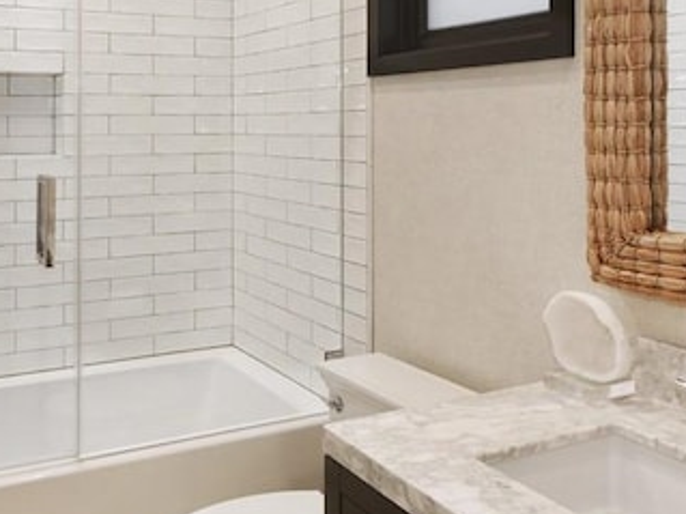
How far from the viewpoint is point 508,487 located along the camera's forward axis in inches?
43.8

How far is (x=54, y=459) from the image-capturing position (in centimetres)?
210

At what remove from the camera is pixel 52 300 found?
2768 mm

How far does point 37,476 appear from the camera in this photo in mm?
1994

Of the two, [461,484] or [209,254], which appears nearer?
[461,484]

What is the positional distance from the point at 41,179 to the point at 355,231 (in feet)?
3.65

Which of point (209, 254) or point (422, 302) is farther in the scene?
point (209, 254)

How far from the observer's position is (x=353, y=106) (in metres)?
2.37

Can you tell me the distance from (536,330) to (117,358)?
1585mm

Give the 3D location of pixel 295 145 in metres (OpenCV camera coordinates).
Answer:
(-0.16, -0.37, 2.67)

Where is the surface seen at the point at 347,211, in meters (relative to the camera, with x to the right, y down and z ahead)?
(0.01, -0.14, 2.45)

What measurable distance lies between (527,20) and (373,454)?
3.50 ft

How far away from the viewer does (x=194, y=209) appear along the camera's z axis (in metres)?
2.91

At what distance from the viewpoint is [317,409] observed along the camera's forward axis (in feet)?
8.18

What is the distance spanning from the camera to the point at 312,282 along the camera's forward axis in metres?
2.64

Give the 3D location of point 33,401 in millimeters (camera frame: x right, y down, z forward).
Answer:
(-1047, 486, 2671)

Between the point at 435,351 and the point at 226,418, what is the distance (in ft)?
3.13

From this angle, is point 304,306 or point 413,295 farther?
point 304,306

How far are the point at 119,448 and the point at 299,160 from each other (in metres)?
1.07

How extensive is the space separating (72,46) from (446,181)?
4.79 feet

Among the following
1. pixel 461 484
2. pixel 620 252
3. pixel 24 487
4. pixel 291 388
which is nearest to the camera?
pixel 461 484

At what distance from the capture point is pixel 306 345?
8.80 feet

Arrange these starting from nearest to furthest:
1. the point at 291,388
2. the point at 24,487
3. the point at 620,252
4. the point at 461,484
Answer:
1. the point at 461,484
2. the point at 620,252
3. the point at 24,487
4. the point at 291,388
